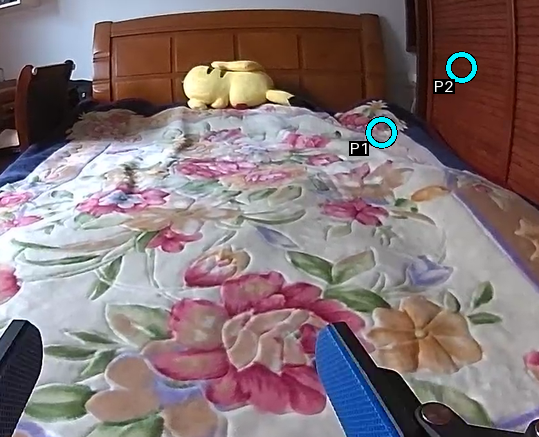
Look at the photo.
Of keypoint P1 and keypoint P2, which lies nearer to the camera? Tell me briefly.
Looking at keypoint P1 and keypoint P2, the camera sits closer to keypoint P2.
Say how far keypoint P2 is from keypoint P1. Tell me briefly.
From keypoint P2 to keypoint P1 it is 0.41 metres.
